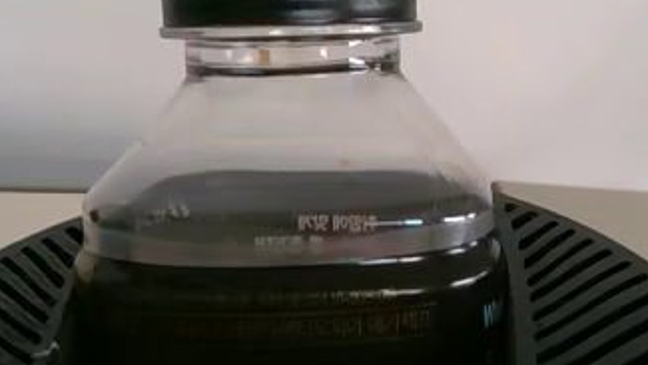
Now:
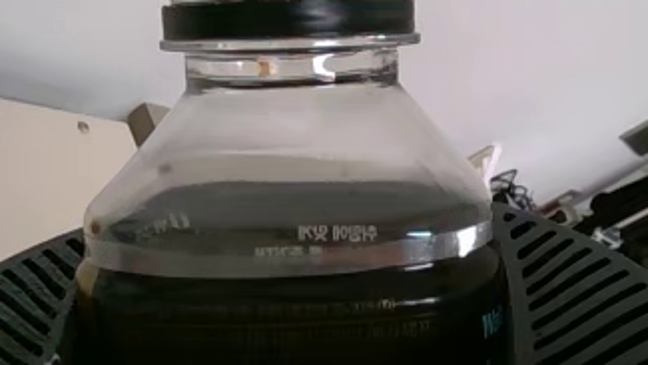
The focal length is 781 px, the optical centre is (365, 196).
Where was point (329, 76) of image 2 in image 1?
moved
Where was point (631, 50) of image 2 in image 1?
out of view
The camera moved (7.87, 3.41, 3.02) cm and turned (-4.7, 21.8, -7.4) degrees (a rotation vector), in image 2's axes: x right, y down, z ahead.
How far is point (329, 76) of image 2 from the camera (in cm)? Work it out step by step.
In image 1: it moved, so can't triangulate
Estimated depth ≈ 10.4 cm
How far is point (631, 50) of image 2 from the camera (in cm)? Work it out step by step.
In image 1: out of view, so can't triangulate
Estimated depth ≈ 131.1 cm
